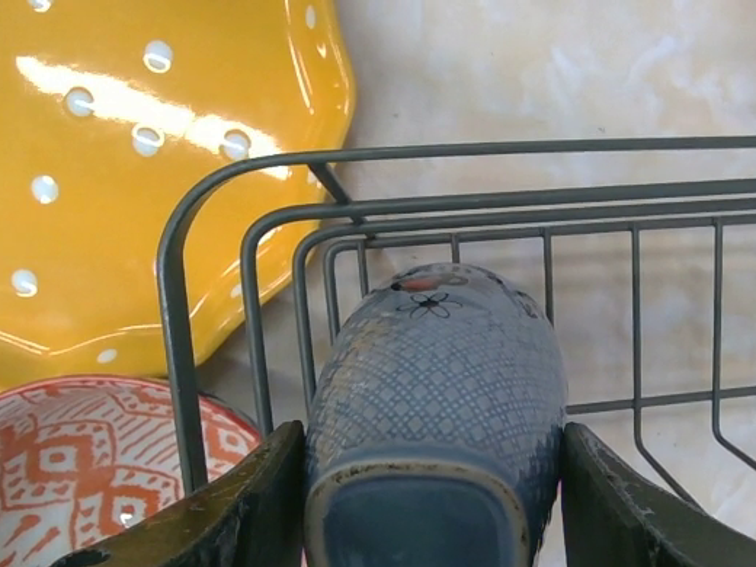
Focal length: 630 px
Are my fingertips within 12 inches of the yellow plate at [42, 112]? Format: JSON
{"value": true}
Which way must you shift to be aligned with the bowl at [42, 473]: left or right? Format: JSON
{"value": "left"}
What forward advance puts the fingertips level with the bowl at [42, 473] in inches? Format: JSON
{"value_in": 0.9}
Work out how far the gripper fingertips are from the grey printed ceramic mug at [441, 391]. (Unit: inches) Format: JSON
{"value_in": 1.3}
